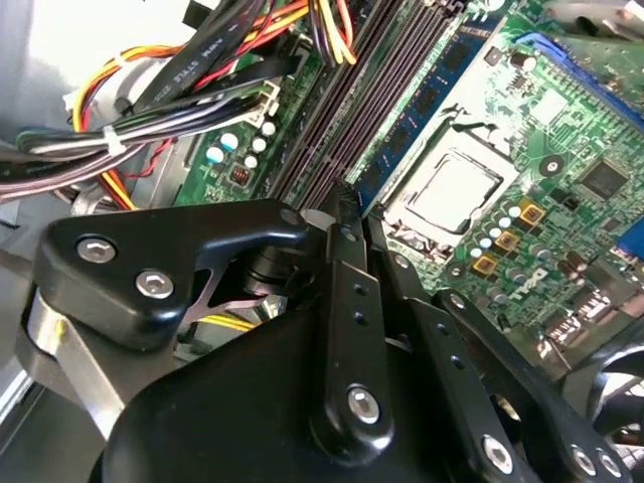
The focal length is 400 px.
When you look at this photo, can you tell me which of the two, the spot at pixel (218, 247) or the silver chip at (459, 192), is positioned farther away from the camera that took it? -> the silver chip at (459, 192)
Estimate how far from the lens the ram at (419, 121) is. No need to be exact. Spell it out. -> one hundred forty-eight millimetres
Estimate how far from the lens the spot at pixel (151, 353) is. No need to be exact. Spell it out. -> seventy millimetres
